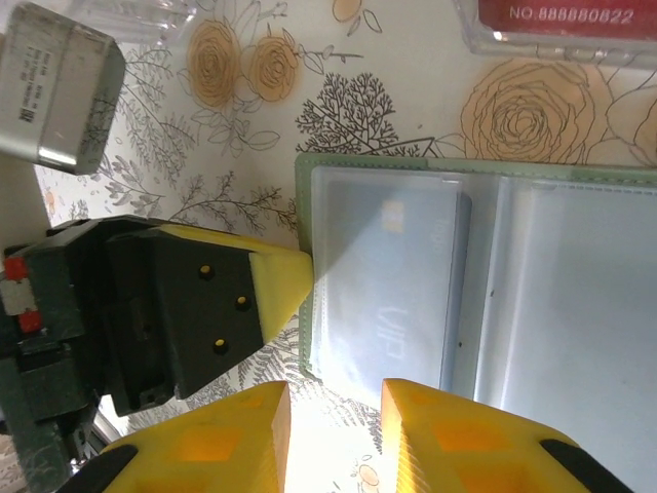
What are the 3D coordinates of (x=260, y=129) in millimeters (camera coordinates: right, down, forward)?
(-33, -53, 183)

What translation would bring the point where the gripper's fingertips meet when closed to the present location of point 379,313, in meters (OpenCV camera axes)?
(0.017, -0.010, 0.060)

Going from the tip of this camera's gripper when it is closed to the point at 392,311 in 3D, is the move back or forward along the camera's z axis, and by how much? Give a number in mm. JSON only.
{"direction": "forward", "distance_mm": 56}

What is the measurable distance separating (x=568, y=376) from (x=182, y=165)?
0.206 m

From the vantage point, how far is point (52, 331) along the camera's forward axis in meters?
0.102

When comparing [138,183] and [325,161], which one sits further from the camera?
[138,183]

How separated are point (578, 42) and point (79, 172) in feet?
0.488

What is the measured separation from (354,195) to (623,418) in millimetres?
107

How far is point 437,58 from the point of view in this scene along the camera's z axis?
0.424ft

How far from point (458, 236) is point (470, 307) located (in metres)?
0.024

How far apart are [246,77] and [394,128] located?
0.261ft

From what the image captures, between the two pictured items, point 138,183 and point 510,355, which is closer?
point 510,355

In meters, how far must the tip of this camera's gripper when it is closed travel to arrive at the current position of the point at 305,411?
0.124

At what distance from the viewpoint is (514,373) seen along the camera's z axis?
128 mm

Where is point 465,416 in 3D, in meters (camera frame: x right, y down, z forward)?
(0.024, 0.030, 0.071)

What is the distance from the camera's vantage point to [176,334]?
0.442 feet

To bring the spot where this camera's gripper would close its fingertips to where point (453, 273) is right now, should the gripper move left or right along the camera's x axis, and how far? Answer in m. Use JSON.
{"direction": "right", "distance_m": 0.039}

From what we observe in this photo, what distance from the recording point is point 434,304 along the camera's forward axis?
138 millimetres

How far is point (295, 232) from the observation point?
0.183 m

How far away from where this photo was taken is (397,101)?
141 mm

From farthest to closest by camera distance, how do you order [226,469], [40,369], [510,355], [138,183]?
[138,183], [510,355], [40,369], [226,469]

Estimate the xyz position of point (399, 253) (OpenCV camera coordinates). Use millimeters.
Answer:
(24, 2, 142)

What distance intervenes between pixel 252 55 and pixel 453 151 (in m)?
0.102

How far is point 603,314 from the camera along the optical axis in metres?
0.109

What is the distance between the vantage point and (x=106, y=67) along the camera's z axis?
0.118 m

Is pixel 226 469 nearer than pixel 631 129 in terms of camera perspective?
Yes

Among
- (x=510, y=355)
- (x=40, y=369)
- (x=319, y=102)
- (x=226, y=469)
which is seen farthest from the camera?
(x=319, y=102)
